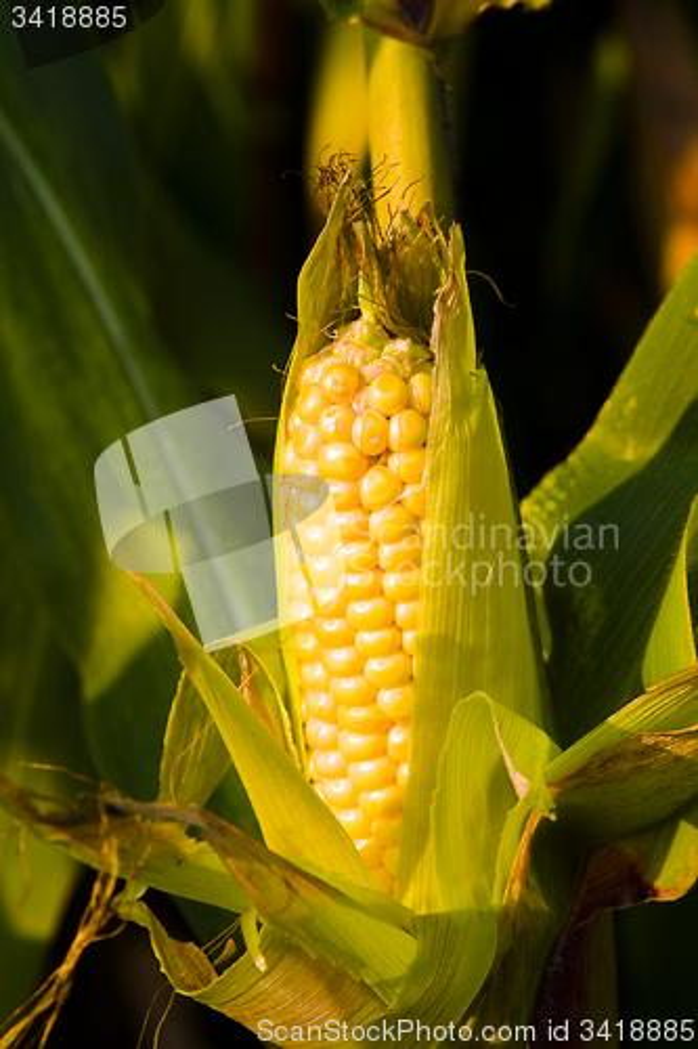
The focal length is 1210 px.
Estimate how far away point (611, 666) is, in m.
0.398
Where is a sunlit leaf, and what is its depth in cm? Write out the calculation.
Position in the image: (265, 764)
Opposite edges: (137, 577), (363, 884)
Size in pixels = √((363 - 137)² + (884 - 577)²) = 381 px
Physical size ≈ 10.1 cm
Distance = focal length · physical size / size in pixels = 1210 · 10.1 / 381 = 32.1 cm
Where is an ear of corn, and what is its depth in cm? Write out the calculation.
Position in the image: (388, 531)
Opposite edges: (363, 204), (401, 896)
Size in pixels = √((401 - 363)² + (896 - 204)²) = 693 px
Physical size ≈ 19.9 cm
Distance = focal length · physical size / size in pixels = 1210 · 19.9 / 693 = 34.7 cm
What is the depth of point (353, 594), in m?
0.345
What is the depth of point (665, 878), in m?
0.343
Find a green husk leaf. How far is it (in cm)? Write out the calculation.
Position in the image: (466, 573)
Opposite edges: (434, 907), (460, 233)
Size in pixels = √((460 - 434)² + (907 - 233)²) = 675 px
Physical size ≈ 18.8 cm
Distance = focal length · physical size / size in pixels = 1210 · 18.8 / 675 = 33.7 cm
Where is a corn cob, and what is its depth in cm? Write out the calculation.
Position in the image: (361, 575)
Opposite edges: (361, 319), (378, 886)
Size in pixels = √((378 - 361)² + (886 - 319)²) = 567 px
Physical size ≈ 16.3 cm
Distance = focal length · physical size / size in pixels = 1210 · 16.3 / 567 = 34.8 cm
